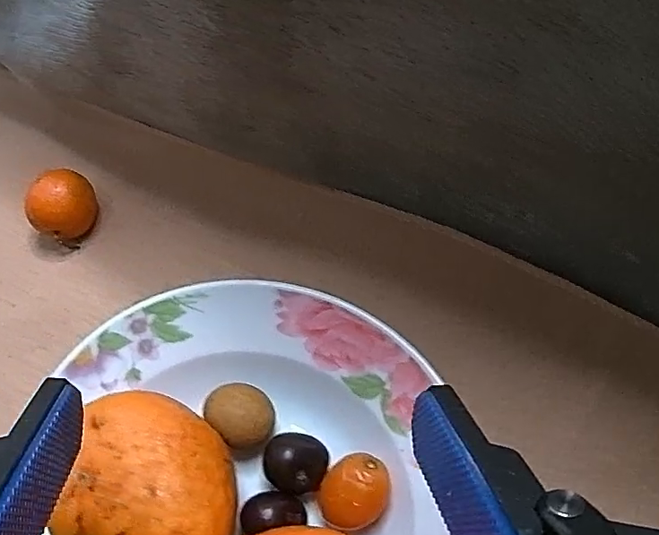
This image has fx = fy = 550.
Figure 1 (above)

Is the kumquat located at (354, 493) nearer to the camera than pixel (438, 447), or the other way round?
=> pixel (438, 447)
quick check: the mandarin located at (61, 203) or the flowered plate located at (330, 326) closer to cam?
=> the flowered plate
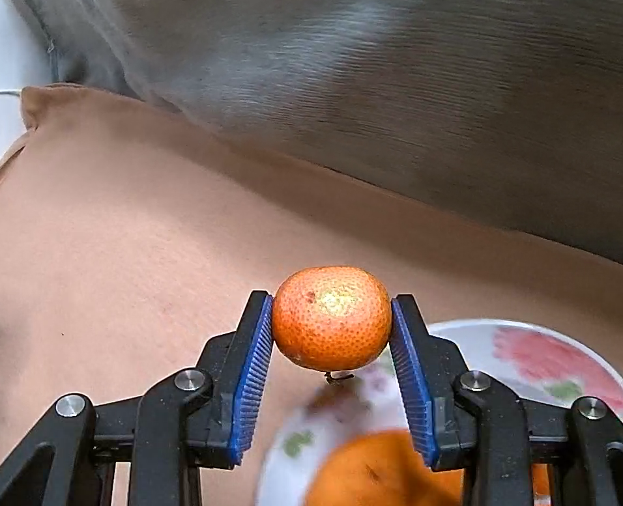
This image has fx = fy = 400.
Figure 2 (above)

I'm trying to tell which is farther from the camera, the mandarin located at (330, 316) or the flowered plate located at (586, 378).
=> the flowered plate
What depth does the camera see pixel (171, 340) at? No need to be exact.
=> about 23 centimeters
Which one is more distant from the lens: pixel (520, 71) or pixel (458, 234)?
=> pixel (458, 234)
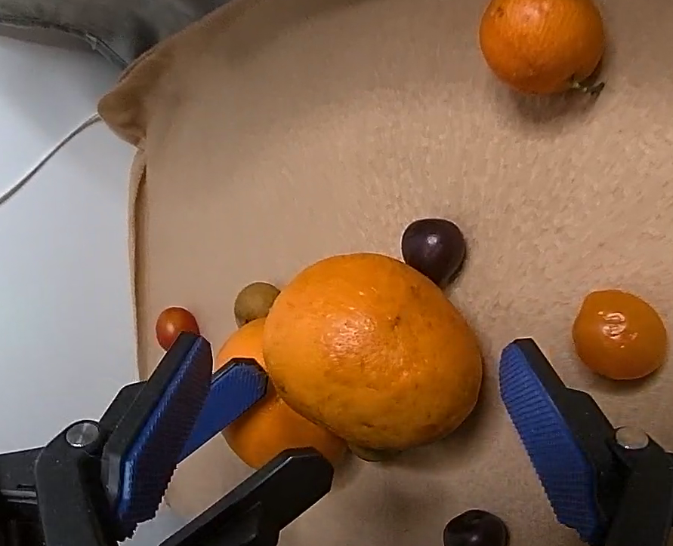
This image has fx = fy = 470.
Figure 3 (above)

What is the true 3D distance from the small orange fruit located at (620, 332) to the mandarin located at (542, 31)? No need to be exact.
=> about 8 centimeters
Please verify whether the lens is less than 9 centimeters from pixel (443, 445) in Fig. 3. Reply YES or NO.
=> NO
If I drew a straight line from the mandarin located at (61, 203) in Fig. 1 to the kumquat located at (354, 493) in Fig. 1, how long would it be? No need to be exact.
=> about 18 centimeters
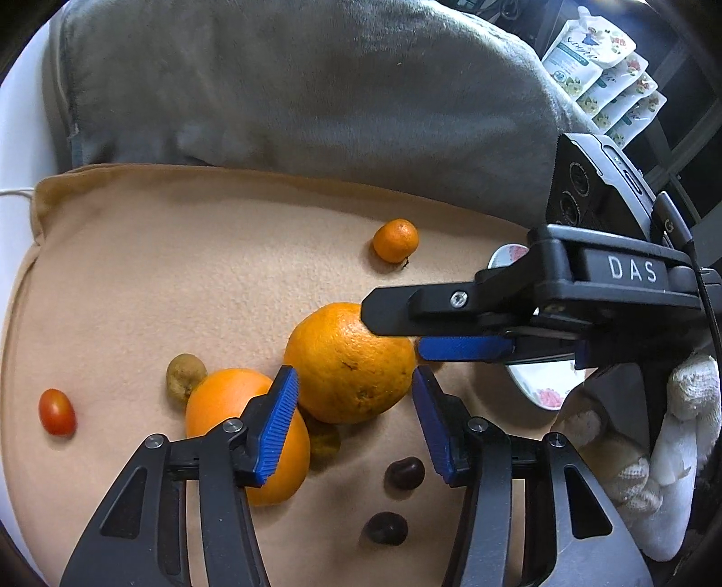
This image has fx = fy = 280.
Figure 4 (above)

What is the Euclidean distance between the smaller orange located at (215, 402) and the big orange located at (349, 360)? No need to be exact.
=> about 6 centimeters
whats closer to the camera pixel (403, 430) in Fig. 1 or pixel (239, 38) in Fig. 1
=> pixel (239, 38) in Fig. 1
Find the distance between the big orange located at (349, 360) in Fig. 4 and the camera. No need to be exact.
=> about 12 centimeters
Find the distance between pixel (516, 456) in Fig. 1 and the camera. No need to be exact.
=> about 9 centimeters
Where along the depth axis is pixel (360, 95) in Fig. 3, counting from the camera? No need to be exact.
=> about 18 centimeters
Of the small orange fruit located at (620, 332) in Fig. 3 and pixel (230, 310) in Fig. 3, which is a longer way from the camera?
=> pixel (230, 310) in Fig. 3
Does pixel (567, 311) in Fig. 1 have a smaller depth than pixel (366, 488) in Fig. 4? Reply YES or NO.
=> NO
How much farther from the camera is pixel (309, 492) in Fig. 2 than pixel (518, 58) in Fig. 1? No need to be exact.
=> 2 centimeters
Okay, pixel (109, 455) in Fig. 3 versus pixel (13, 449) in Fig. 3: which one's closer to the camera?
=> pixel (109, 455) in Fig. 3
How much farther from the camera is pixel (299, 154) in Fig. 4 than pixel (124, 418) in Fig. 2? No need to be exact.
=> 12 centimeters
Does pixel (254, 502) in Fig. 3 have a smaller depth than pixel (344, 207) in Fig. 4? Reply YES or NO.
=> YES
